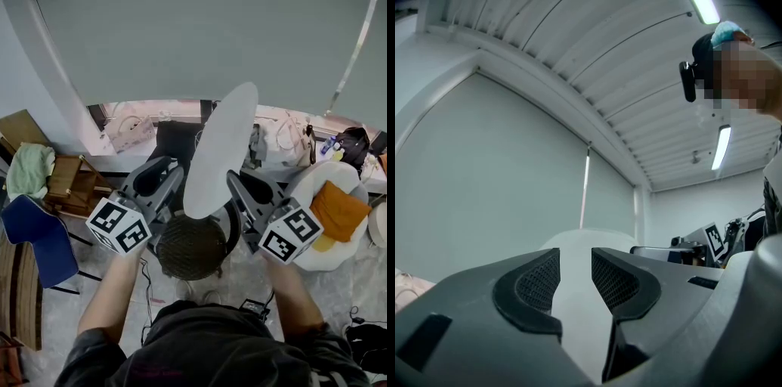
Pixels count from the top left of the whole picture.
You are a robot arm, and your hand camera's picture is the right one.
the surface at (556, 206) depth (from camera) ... 101.9 cm
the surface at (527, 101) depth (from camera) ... 91.4 cm
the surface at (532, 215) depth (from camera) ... 82.3 cm
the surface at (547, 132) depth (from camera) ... 107.0 cm
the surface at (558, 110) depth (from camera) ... 114.7 cm
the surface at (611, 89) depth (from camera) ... 111.8 cm
